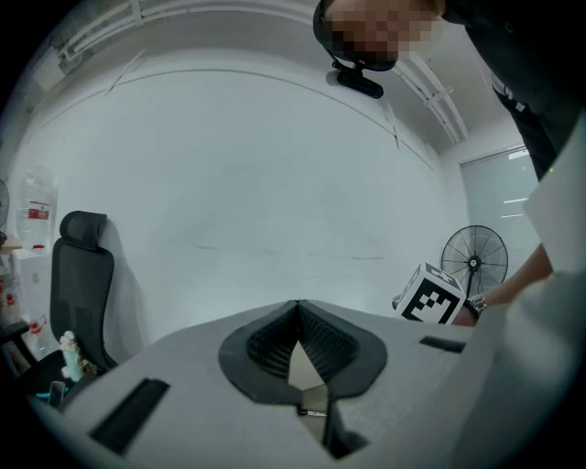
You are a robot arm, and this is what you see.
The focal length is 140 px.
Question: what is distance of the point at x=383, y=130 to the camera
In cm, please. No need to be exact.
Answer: Approximately 95 centimetres.

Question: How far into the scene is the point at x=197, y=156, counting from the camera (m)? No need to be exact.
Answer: Approximately 0.52 metres.

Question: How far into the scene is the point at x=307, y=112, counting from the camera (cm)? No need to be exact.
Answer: Approximately 71 centimetres.

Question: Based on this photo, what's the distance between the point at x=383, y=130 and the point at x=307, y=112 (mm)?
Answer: Approximately 772 millimetres.

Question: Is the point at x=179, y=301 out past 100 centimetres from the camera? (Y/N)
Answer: N.

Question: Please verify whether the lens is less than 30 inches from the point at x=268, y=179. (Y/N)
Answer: Y.

